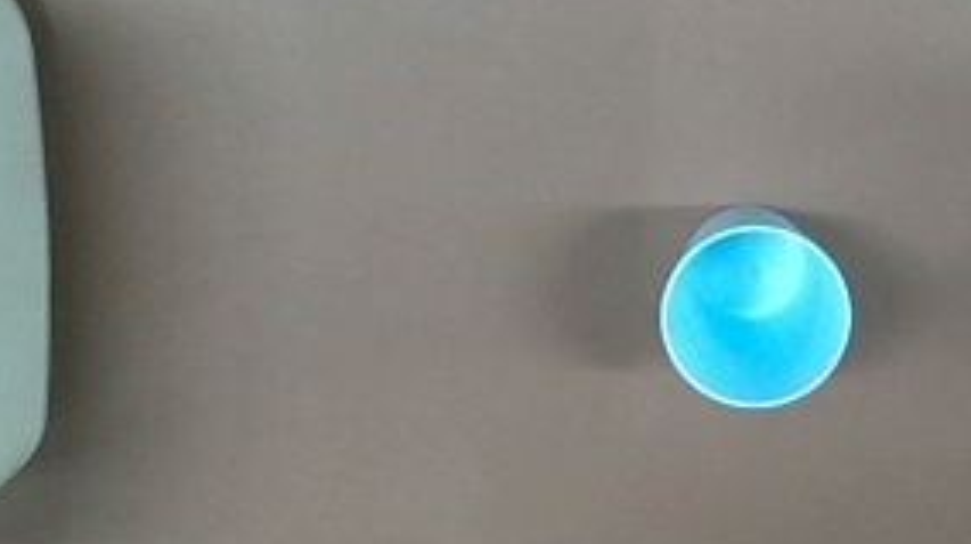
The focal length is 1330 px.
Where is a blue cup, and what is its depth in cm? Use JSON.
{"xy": [757, 309], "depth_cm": 61.2}
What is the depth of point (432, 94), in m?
0.60
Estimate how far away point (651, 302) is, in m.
0.62
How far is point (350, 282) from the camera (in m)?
0.62
